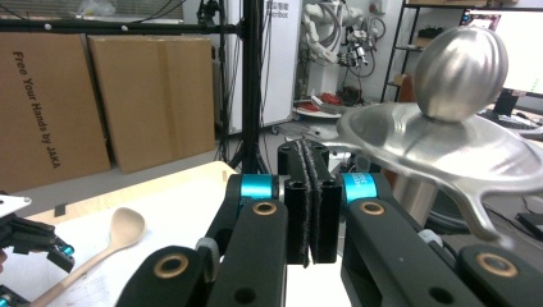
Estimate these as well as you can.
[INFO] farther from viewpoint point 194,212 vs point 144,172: point 144,172
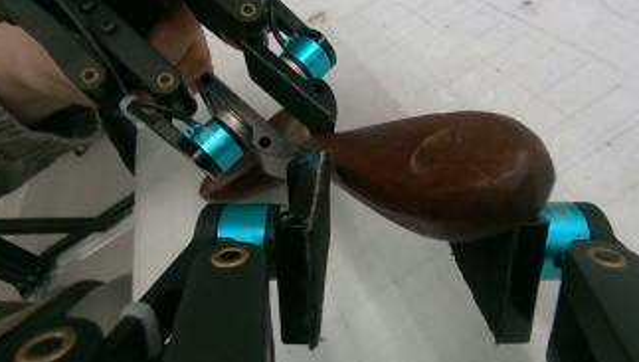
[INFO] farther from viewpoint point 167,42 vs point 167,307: point 167,42
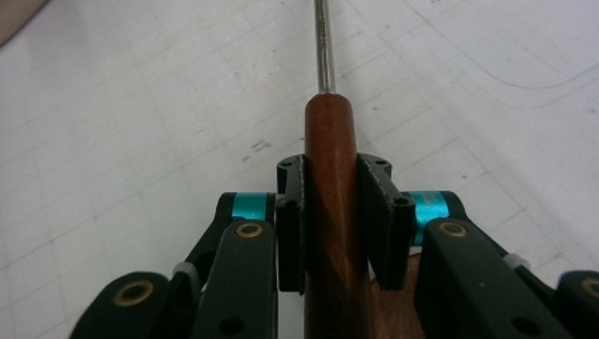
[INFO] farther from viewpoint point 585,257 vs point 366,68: point 366,68
